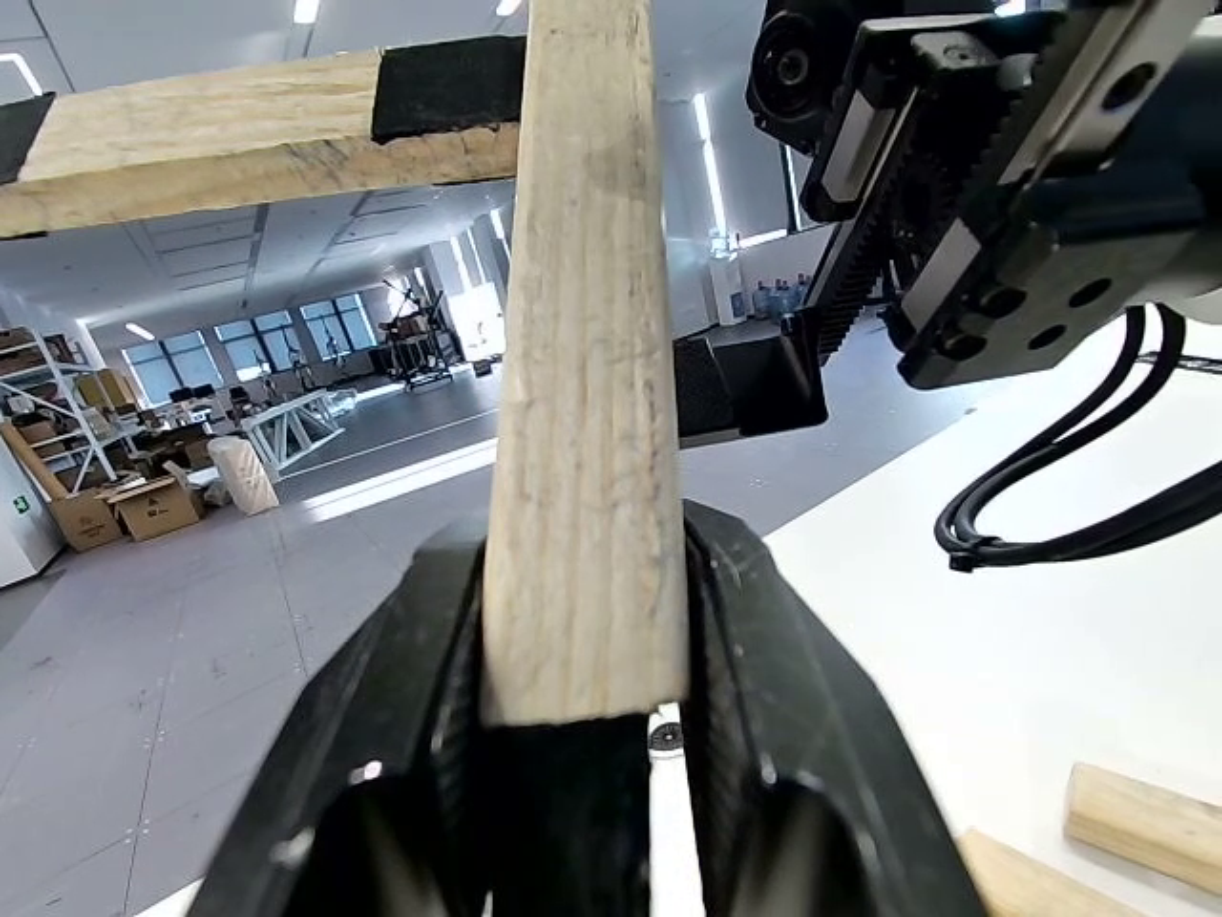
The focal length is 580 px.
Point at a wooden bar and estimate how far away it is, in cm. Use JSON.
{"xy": [583, 574], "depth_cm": 6.8}
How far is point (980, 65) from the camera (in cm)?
11.2
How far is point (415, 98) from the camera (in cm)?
12.8
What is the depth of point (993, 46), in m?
0.12
